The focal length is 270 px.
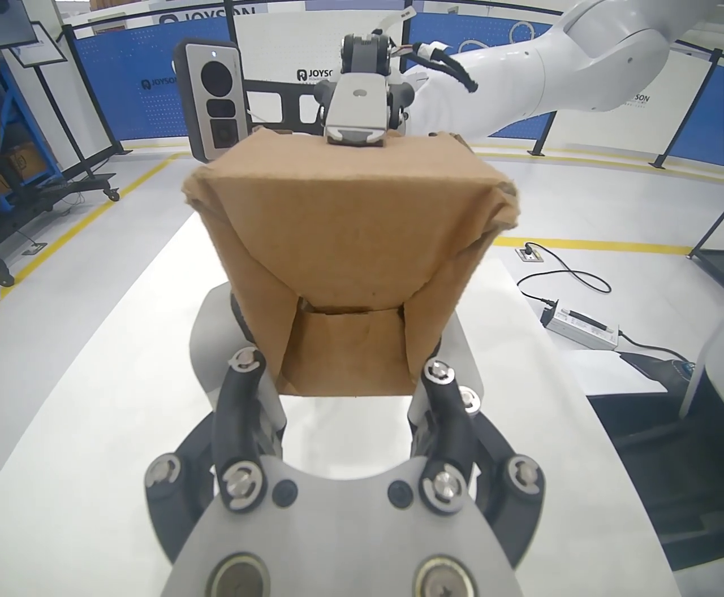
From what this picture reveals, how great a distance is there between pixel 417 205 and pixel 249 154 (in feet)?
0.152

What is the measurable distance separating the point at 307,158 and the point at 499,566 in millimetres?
97

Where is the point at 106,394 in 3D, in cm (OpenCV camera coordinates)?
(-25.7, 9.7, 27.6)

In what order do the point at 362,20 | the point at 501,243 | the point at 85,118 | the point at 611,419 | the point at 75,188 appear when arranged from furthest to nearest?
1. the point at 85,118
2. the point at 362,20
3. the point at 75,188
4. the point at 501,243
5. the point at 611,419

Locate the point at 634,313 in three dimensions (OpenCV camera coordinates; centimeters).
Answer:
(136.4, 4.6, 118.9)

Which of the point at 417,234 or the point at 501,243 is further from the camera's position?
the point at 501,243

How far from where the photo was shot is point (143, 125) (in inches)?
103.07

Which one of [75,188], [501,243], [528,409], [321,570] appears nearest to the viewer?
[321,570]

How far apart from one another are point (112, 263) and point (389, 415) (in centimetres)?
177.7

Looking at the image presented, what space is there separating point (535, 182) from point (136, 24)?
3739mm

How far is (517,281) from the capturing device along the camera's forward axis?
1374 mm

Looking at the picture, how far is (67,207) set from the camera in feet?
6.279

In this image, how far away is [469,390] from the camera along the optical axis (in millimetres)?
86

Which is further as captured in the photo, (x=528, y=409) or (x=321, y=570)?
(x=528, y=409)

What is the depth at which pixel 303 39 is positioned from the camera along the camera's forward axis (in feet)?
7.017

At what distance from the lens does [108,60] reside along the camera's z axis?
7.223ft

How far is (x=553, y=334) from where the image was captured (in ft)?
3.639

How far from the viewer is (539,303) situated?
4.088ft

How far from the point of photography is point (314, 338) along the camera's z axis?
0.321 feet

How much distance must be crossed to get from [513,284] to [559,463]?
276 millimetres

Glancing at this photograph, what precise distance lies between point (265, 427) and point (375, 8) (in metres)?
3.065

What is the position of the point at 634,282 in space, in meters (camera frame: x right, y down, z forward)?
(1.539, -0.114, 1.342)

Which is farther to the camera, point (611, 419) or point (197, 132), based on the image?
point (611, 419)
